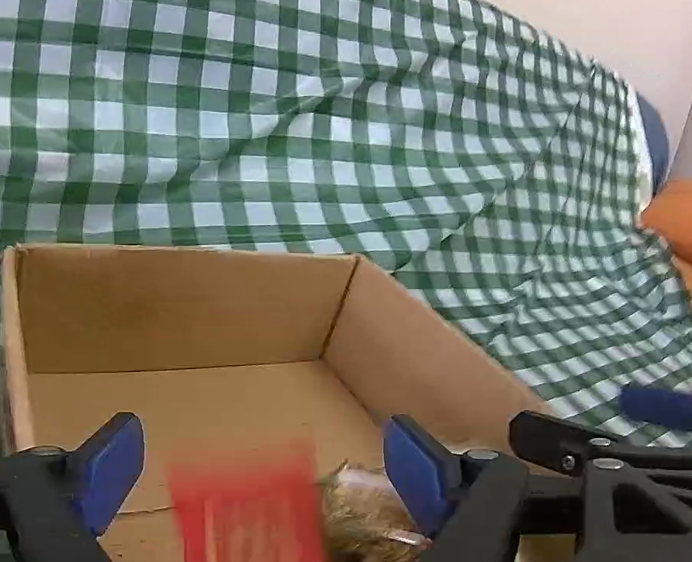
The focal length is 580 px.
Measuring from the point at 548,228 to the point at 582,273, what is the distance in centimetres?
12.8

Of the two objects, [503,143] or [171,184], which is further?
[503,143]

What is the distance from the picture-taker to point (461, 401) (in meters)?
0.39

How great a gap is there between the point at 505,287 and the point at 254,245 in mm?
437

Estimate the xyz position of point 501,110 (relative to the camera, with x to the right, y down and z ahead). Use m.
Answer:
(0.263, -0.280, 0.907)

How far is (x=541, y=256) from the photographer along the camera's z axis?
994 mm

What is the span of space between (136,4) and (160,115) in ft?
0.42

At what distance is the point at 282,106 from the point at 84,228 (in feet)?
0.89

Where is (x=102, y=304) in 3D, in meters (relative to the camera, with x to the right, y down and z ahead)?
(-0.164, 0.016, 0.365)

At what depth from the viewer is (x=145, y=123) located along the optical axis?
22.50 inches

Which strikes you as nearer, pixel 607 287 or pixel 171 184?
pixel 171 184

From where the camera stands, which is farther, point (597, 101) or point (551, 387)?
point (597, 101)

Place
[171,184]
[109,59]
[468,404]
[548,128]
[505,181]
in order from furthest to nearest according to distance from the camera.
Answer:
[548,128], [505,181], [171,184], [109,59], [468,404]

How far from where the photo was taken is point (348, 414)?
17.76 inches

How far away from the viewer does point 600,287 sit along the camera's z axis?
1.04 metres

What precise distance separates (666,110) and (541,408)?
5.845 feet

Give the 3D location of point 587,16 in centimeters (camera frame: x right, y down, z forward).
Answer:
(60.6, -63.4, 121.5)

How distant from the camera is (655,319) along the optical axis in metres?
0.99

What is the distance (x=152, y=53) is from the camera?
0.56 meters

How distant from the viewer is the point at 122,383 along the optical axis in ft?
1.28

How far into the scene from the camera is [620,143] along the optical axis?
120.2 centimetres

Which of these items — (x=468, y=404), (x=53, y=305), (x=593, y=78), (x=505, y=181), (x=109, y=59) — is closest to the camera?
(x=53, y=305)

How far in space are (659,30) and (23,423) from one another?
186.5cm
